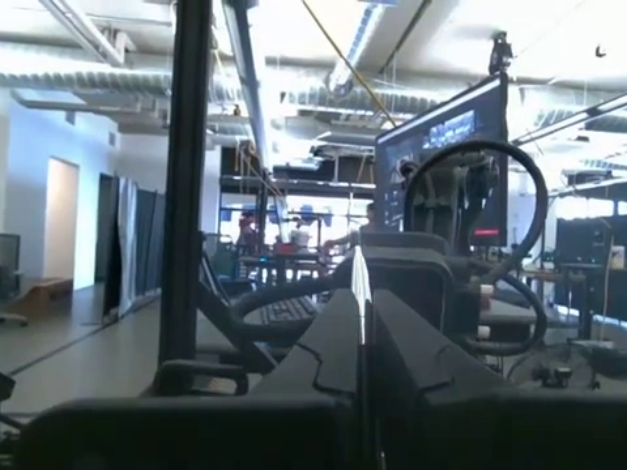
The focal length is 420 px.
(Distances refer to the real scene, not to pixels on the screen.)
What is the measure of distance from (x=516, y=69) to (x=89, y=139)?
4.844 m

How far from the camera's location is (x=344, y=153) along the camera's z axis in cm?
479.3

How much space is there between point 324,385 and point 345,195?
4635 mm

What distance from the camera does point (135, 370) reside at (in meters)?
3.128

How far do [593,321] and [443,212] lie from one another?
469.7 centimetres

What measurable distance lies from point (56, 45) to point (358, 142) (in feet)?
10.399

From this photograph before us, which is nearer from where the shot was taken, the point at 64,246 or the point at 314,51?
the point at 314,51

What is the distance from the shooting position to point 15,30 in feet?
12.974

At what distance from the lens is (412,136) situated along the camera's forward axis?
1.217m

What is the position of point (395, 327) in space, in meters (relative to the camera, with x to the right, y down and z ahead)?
(0.016, 0.018, 0.082)

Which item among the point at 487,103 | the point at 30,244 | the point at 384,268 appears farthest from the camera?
the point at 30,244

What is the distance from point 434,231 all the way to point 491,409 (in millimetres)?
317

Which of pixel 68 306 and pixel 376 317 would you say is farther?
pixel 68 306

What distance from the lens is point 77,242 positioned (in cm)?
500.8

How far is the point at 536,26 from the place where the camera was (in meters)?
3.459

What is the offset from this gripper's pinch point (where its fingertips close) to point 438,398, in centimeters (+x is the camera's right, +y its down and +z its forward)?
(0.5, 0.4, -5.1)

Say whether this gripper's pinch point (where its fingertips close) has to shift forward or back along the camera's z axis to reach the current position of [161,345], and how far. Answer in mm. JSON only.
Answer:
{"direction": "forward", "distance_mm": 382}

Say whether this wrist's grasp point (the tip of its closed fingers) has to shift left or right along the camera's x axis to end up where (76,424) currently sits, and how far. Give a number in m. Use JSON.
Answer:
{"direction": "left", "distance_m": 0.032}

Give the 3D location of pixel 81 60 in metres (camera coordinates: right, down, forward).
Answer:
(-2.243, -1.690, 4.118)

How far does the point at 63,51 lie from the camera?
4111 millimetres

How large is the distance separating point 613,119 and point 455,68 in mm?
1791

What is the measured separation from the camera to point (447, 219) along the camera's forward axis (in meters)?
0.349

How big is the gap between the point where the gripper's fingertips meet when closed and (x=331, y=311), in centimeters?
2.2

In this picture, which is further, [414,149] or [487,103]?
[414,149]

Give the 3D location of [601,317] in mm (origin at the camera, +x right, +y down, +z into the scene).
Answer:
(2860, 822, 4107)

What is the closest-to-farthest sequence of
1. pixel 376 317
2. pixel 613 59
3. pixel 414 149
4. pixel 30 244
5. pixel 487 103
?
pixel 376 317 → pixel 487 103 → pixel 414 149 → pixel 613 59 → pixel 30 244

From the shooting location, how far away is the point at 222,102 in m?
4.437
